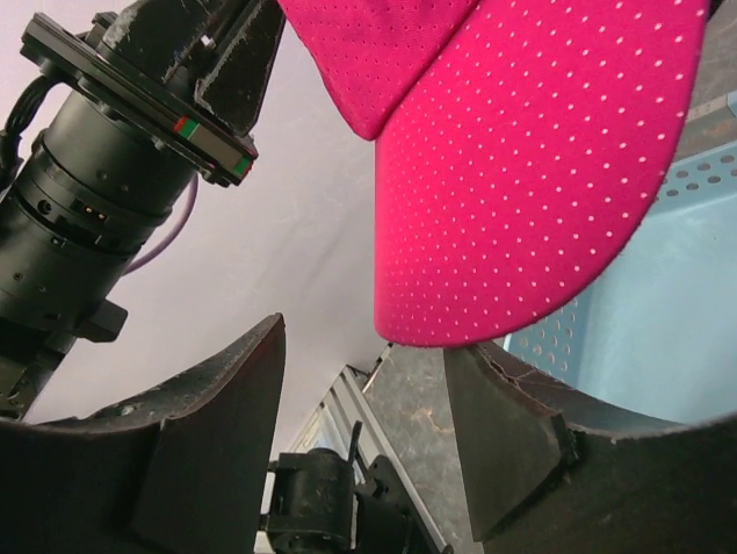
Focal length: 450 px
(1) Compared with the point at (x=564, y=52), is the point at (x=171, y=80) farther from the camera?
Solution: Yes
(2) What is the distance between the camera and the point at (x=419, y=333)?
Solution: 11.5 centimeters
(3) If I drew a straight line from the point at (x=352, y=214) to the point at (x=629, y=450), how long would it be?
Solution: 62.6 centimeters
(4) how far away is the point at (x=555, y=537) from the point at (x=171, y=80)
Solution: 16.8 centimeters
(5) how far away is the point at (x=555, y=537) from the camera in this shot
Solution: 6.9 centimeters
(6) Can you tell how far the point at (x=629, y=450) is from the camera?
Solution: 4.5 centimeters
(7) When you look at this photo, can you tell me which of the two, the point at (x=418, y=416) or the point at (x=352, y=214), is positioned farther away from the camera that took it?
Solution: The point at (x=352, y=214)
